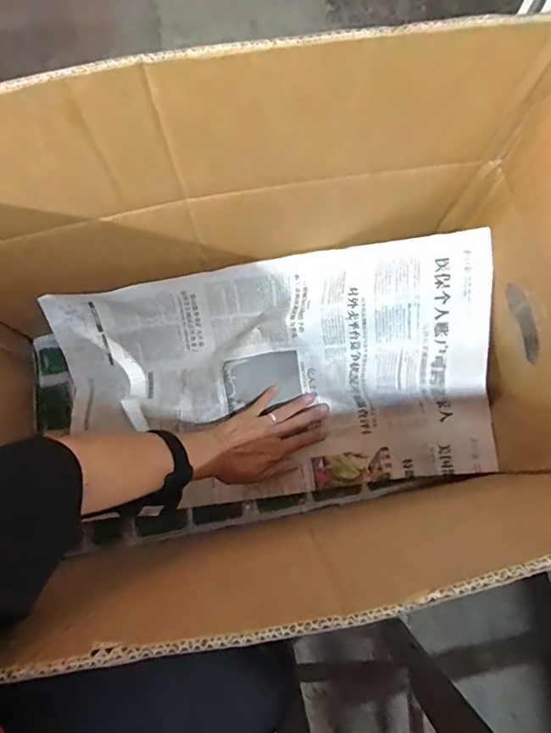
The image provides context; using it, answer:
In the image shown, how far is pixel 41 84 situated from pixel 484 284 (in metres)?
0.46

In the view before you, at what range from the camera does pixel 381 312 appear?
1.898ft

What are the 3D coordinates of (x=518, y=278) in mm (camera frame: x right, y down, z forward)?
(251, -91, 495)

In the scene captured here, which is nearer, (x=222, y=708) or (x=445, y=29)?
(x=445, y=29)

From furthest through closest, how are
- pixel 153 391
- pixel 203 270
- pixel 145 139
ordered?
pixel 153 391, pixel 203 270, pixel 145 139

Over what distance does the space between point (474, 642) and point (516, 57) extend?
1.02 meters

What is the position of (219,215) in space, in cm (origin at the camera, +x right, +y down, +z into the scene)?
(-5.9, -16.0, 50.7)

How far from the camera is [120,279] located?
577mm

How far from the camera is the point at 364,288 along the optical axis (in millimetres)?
582

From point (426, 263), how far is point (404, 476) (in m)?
0.28

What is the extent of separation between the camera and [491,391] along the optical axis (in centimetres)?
58.6

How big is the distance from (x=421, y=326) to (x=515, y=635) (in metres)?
0.76

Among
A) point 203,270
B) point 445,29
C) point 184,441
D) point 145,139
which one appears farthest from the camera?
point 203,270

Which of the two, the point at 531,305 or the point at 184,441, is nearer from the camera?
the point at 531,305

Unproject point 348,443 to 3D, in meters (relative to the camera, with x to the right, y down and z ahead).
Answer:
(0.098, 0.103, 0.640)

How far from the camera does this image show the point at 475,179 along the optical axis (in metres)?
0.51

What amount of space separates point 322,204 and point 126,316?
0.29 m

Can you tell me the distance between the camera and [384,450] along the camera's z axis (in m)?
0.64

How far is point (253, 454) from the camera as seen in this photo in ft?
1.92

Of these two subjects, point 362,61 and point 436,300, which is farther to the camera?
point 436,300

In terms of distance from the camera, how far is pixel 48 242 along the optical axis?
1.609 ft

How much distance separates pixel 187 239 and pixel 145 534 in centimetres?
38.1

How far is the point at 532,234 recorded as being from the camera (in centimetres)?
45.3
